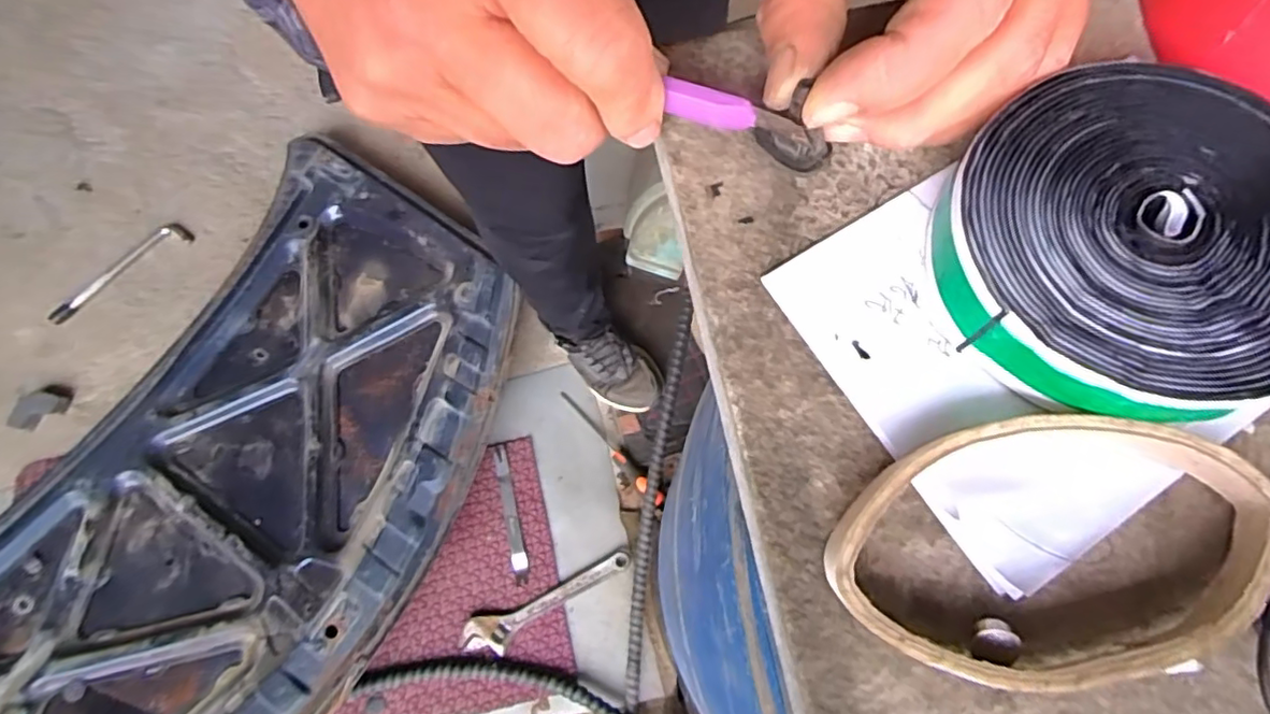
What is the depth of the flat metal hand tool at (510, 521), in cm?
108.7
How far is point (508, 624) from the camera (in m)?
1.014
